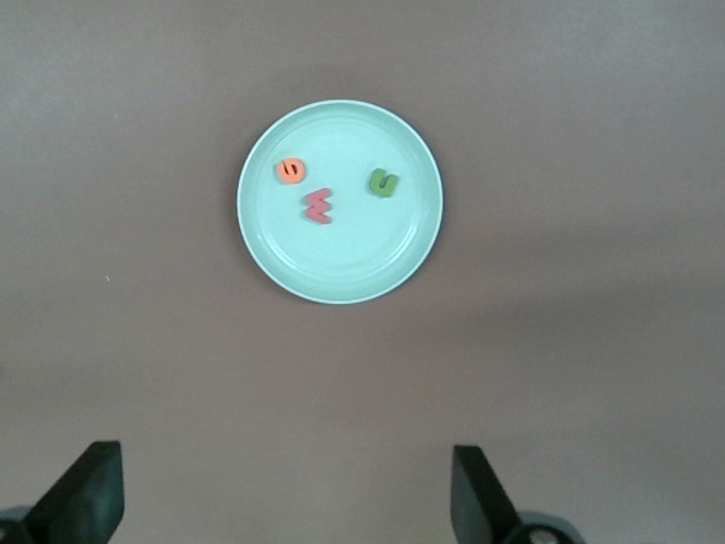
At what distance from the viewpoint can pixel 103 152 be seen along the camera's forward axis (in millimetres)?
533

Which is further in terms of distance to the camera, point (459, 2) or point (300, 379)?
point (300, 379)

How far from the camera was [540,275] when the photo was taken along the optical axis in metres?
0.601

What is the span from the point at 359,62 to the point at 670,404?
508 millimetres

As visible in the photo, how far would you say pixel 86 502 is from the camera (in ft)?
0.411

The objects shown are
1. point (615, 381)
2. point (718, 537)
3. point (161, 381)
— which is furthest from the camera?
point (718, 537)

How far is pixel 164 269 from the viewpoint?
1.858 ft

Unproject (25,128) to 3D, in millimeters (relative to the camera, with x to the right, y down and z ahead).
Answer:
(-329, -140, 520)

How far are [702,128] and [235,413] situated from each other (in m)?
0.570

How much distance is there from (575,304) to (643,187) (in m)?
0.139

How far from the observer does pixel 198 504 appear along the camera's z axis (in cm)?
63.5

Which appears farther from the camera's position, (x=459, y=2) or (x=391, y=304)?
(x=391, y=304)

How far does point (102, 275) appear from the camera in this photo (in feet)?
1.844

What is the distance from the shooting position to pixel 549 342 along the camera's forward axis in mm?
620

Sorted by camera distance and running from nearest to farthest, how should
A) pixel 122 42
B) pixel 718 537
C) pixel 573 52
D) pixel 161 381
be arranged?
pixel 122 42 < pixel 573 52 < pixel 161 381 < pixel 718 537

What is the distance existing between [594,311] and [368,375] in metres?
0.252

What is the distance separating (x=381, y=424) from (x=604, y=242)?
30.8cm

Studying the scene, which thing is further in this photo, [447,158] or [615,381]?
[615,381]

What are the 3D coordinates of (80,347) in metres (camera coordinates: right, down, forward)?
(-0.300, 0.081, 0.579)

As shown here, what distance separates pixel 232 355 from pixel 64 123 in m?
0.287

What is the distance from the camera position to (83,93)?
1.697ft

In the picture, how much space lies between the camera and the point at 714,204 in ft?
1.963

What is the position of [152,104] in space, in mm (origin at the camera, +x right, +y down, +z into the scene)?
(-203, -162, 526)
